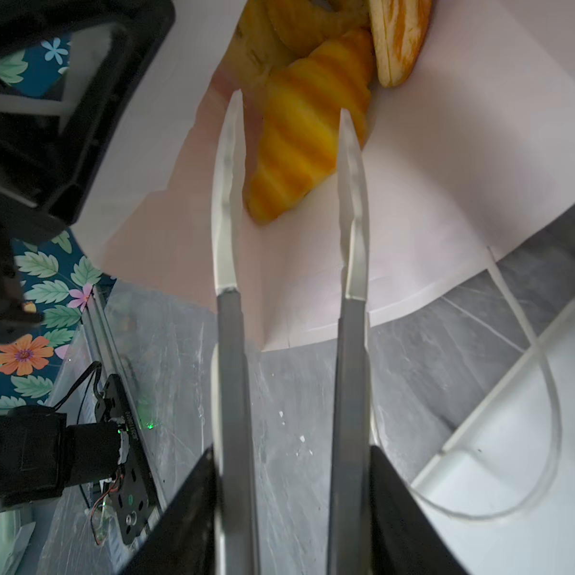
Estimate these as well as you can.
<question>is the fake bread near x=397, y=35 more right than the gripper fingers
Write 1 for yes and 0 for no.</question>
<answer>1</answer>
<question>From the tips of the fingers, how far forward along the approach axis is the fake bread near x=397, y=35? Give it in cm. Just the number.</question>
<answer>16.7</answer>
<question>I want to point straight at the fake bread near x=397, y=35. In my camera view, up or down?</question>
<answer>up</answer>
